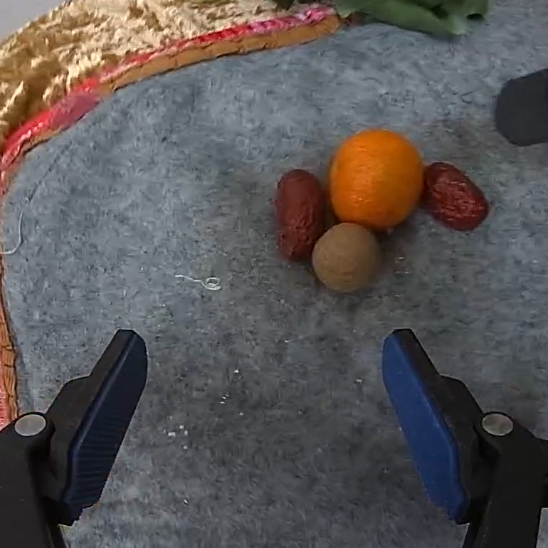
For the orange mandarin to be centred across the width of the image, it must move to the left.
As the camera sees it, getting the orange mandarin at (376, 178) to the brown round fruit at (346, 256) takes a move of 1.0 centimetres to the left, 2.5 centimetres down and 0.2 centimetres back.
